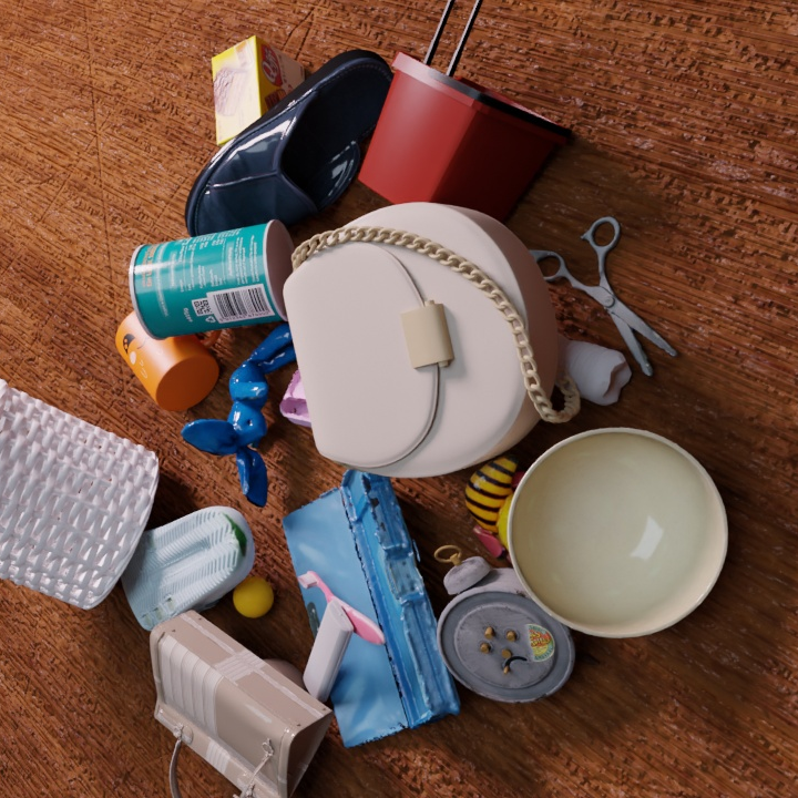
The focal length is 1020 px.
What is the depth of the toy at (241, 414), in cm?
100.2
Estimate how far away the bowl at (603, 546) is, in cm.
75.6
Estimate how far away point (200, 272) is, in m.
0.967
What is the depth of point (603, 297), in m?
0.828
